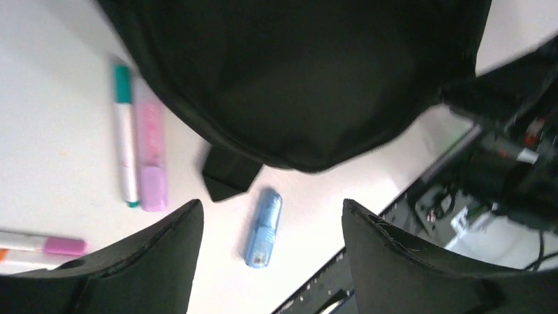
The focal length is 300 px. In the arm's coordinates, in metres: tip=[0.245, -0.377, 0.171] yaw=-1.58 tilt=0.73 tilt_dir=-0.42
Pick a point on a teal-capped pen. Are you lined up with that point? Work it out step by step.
Teal-capped pen: pixel (125, 133)
Going straight down, the gripper lands at: (221, 154)
Error right in the image ~ -0.081 m
Error up in the image ~ 0.024 m
Image right, in the arm's axes = (cos(yaw), sin(yaw)) = (cos(-1.58), sin(-1.58)) = (-0.009, -1.000)
Image up, in the arm's axes = (-sin(yaw), cos(yaw)) = (1.000, -0.009)
Move = error right * image right + error up * image up = -0.081 * (-0.009, -1.000) + 0.024 * (1.000, -0.009) = (0.025, 0.081) m
Target = tip + move = (0.245, -0.377) + (0.025, 0.081) = (0.270, -0.296) m
Distance to move = sqrt(0.025**2 + 0.081**2) = 0.085 m
Lined up (within 0.02 m)? 0.085 >= 0.02, so no
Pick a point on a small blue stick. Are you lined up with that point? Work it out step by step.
Small blue stick: pixel (265, 227)
Going straight down, the gripper lands at: (221, 154)
Error right in the image ~ 0.043 m
Error up in the image ~ -0.082 m
Image right, in the arm's axes = (cos(yaw), sin(yaw)) = (cos(-1.58), sin(-1.58)) = (-0.009, -1.000)
Image up, in the arm's axes = (-sin(yaw), cos(yaw)) = (1.000, -0.009)
Move = error right * image right + error up * image up = 0.043 * (-0.009, -1.000) + (-0.082) * (1.000, -0.009) = (-0.082, -0.042) m
Target = tip + move = (0.245, -0.377) + (-0.082, -0.042) = (0.163, -0.419) m
Distance to move = sqrt((-0.082)**2 + (-0.042)**2) = 0.092 m
Lined up (within 0.02 m)? 0.092 >= 0.02, so no
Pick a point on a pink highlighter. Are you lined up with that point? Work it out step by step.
Pink highlighter: pixel (151, 154)
Going straight down, the gripper lands at: (221, 154)
Error right in the image ~ -0.062 m
Error up in the image ~ 0.005 m
Image right, in the arm's axes = (cos(yaw), sin(yaw)) = (cos(-1.58), sin(-1.58)) = (-0.009, -1.000)
Image up, in the arm's axes = (-sin(yaw), cos(yaw)) = (1.000, -0.009)
Move = error right * image right + error up * image up = -0.062 * (-0.009, -1.000) + 0.005 * (1.000, -0.009) = (0.006, 0.062) m
Target = tip + move = (0.245, -0.377) + (0.006, 0.062) = (0.251, -0.315) m
Distance to move = sqrt(0.006**2 + 0.062**2) = 0.062 m
Lined up (within 0.02 m)? 0.062 >= 0.02, so no
